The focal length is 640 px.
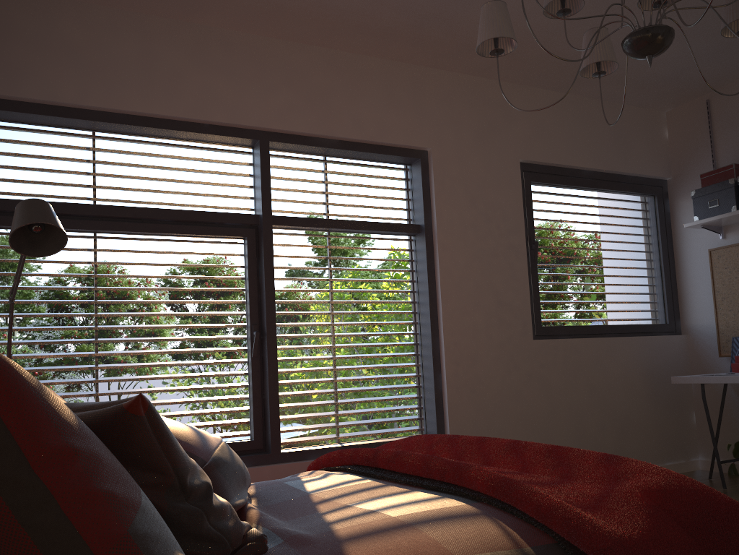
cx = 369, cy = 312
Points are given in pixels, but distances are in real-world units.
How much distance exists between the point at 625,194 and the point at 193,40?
11.3 feet

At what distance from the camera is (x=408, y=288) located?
4.25m

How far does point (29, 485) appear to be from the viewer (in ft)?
2.60

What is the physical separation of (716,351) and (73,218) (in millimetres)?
4568

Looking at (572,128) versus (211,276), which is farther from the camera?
(572,128)

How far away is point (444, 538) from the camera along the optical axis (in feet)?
4.52

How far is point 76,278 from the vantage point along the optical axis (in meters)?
3.37

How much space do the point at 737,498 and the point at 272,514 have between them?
3.40 meters

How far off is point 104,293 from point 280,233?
3.50 feet

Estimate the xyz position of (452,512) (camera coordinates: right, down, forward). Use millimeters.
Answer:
(201, 486, 1555)

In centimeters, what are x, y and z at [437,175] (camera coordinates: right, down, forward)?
(45, -91, 423)

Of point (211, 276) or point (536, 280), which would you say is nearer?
point (211, 276)

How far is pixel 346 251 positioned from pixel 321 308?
0.41m

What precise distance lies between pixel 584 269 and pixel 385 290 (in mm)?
1656

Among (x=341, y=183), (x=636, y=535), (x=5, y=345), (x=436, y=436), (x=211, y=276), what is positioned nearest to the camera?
(x=636, y=535)

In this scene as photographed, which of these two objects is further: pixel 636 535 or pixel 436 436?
pixel 436 436

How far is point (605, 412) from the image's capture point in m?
4.67

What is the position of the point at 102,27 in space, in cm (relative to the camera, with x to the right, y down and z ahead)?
(-142, -151, 339)

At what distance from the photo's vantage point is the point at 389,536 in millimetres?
1388

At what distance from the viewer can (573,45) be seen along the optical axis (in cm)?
409

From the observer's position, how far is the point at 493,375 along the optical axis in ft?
14.0

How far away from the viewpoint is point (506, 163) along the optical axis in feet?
14.8

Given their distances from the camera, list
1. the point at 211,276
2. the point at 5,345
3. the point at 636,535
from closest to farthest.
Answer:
the point at 636,535 < the point at 5,345 < the point at 211,276
